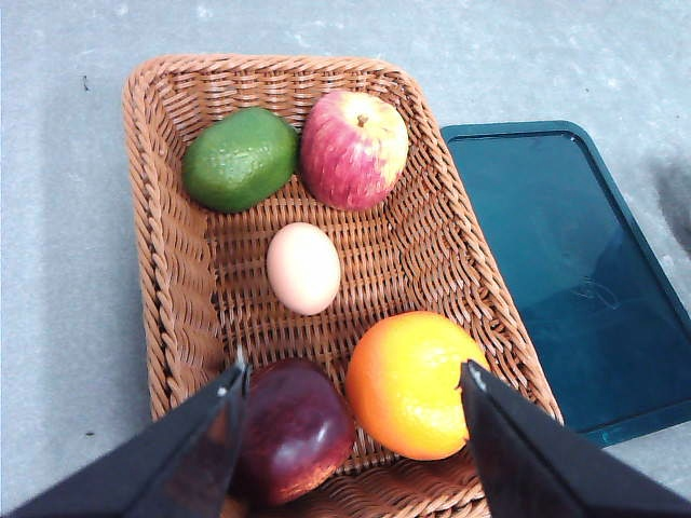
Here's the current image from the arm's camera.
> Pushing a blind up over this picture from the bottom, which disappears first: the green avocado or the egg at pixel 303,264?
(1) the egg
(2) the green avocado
1
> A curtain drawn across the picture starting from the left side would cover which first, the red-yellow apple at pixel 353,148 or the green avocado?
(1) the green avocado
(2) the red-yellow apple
1
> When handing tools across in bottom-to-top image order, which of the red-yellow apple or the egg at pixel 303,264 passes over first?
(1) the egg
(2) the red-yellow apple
1
